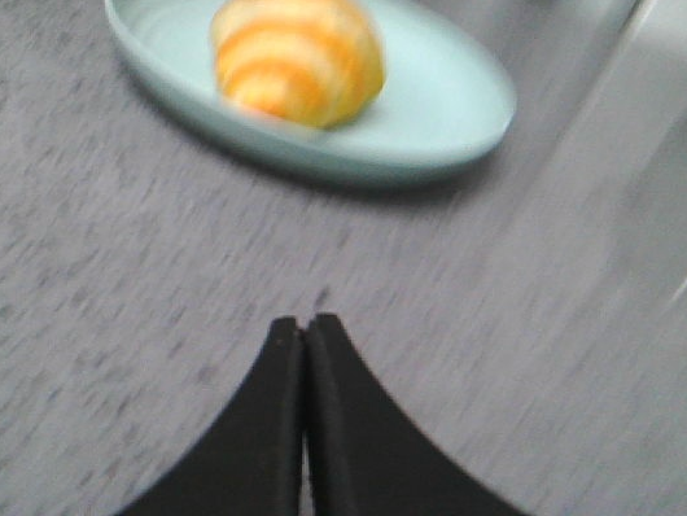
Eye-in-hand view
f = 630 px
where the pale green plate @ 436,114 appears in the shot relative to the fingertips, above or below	above
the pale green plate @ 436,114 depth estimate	33.7 centimeters
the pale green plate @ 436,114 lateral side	right
